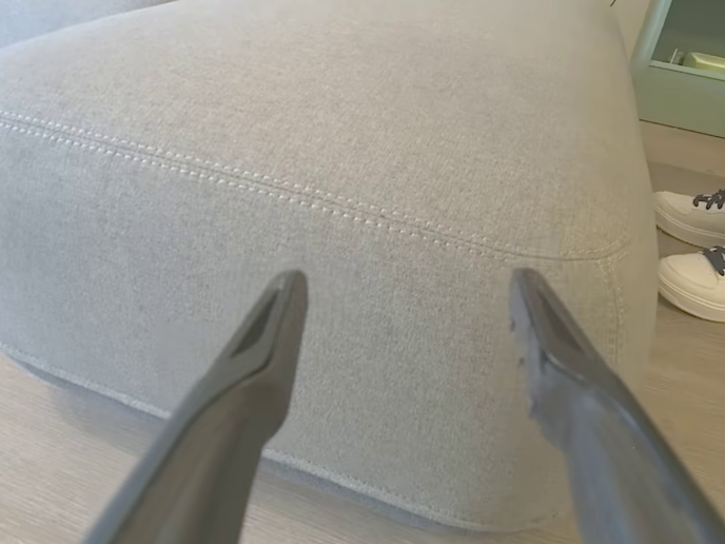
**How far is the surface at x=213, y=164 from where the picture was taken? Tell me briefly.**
Measured from the camera, the surface at x=213, y=164 is 31.9 cm away.

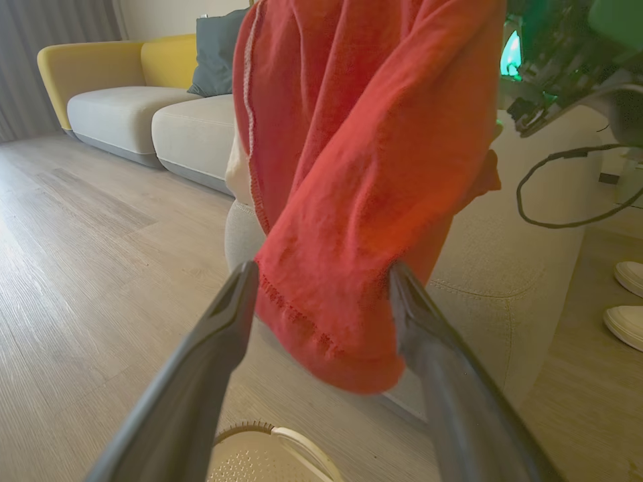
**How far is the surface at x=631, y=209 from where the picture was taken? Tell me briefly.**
Measured from the camera, the surface at x=631, y=209 is 120.6 cm away.

